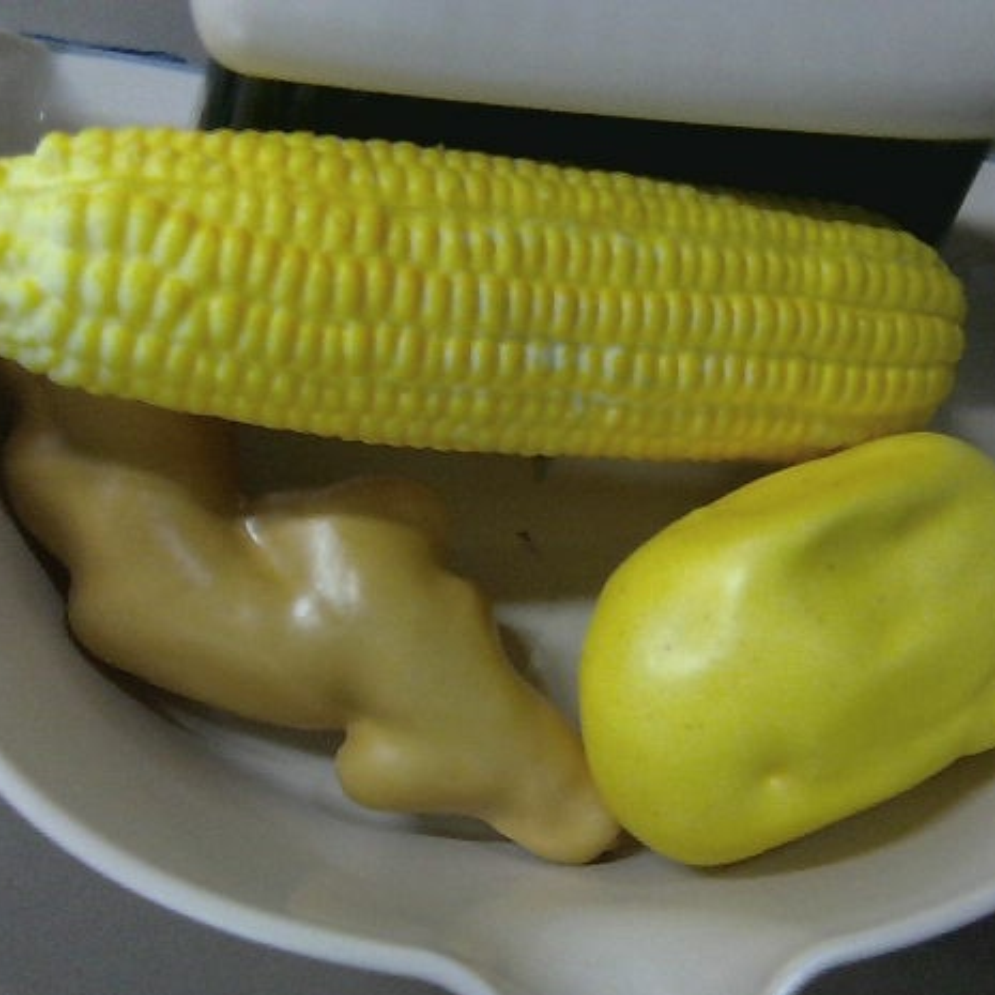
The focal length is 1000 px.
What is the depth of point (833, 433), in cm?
17.1
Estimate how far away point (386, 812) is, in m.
0.17
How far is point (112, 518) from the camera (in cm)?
15.6
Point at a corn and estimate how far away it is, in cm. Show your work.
Pixel: (422, 289)
Edge pixels: (393, 443), (426, 149)
Size in pixels = √((426 - 393)² + (443 - 149)²) = 296 px
Real size ≈ 4.5 cm
Depth = focal length × real size / size in pixels = 1000 × 4.5 / 296 = 15.2 cm
